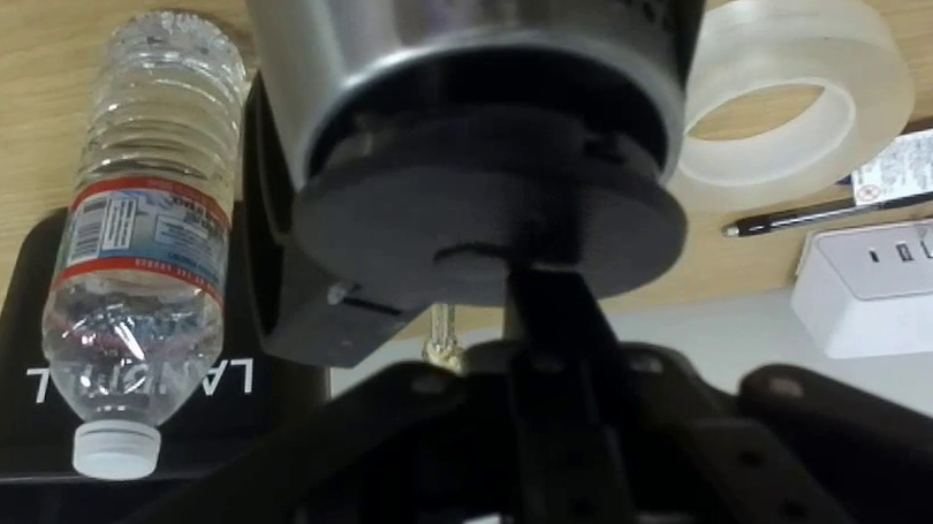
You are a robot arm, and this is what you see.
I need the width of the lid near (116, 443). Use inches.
Close to 1.1 in.
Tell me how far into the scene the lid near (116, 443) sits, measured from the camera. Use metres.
0.290 m, roughly.
